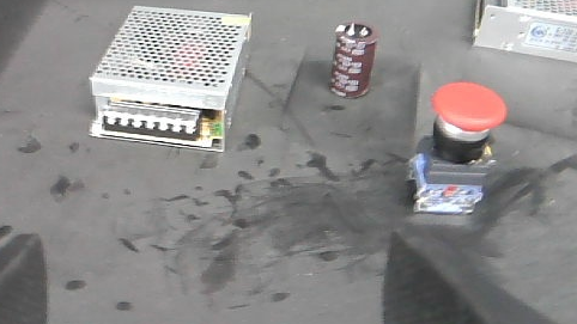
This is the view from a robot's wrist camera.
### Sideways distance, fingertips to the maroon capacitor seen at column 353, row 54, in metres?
0.104 to the right

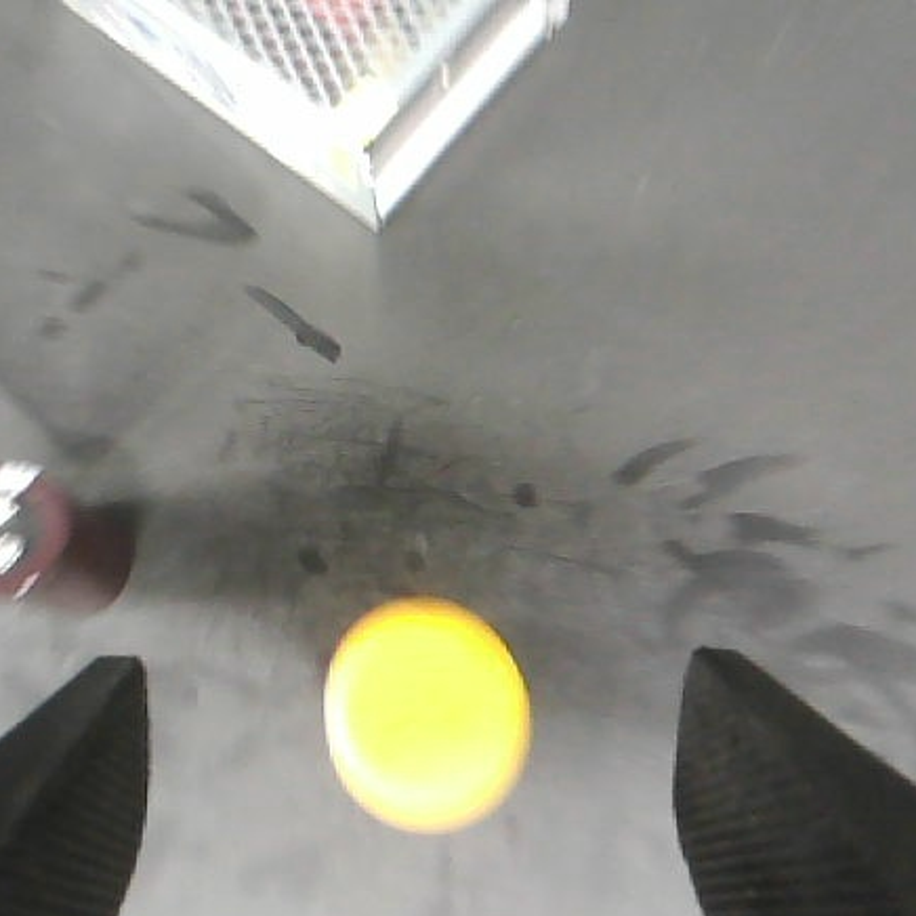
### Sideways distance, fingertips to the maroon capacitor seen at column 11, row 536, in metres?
0.088 to the left

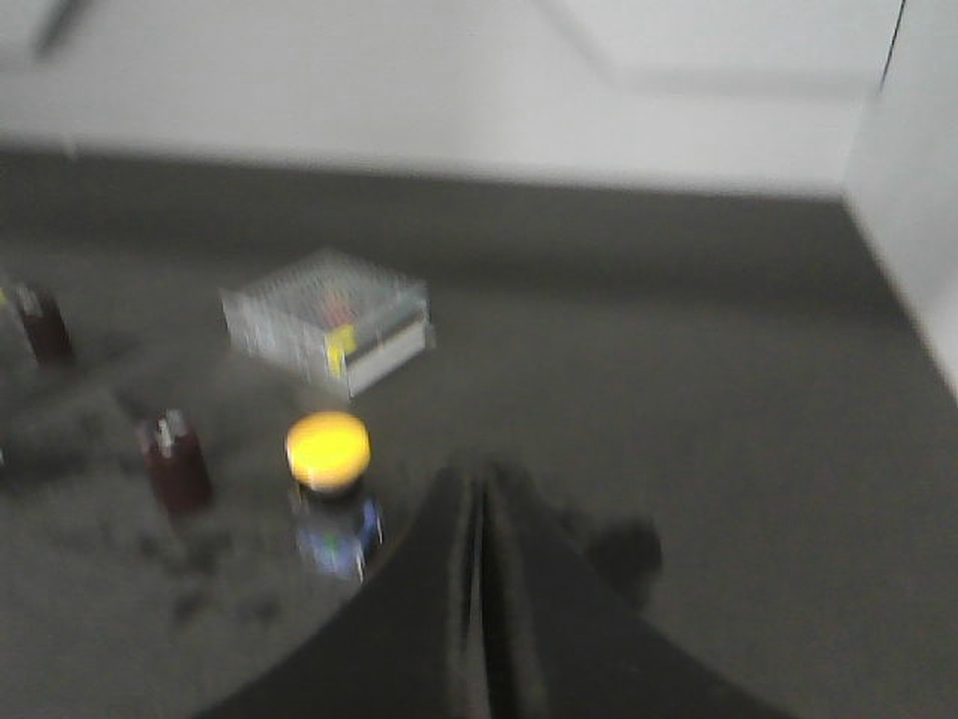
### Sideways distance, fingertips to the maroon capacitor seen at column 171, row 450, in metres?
0.159 to the left

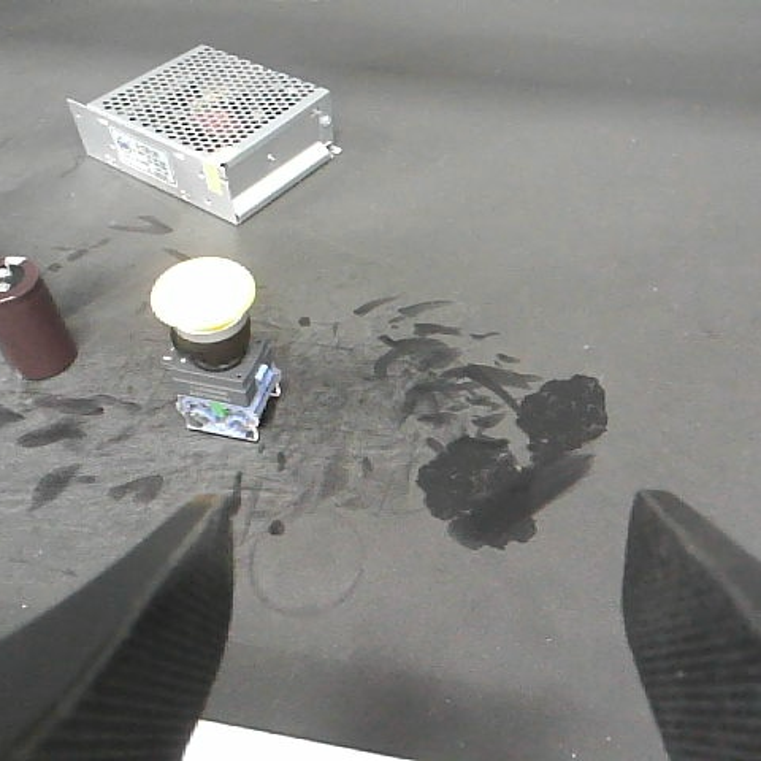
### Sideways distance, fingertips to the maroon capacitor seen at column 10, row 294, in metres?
0.174 to the left

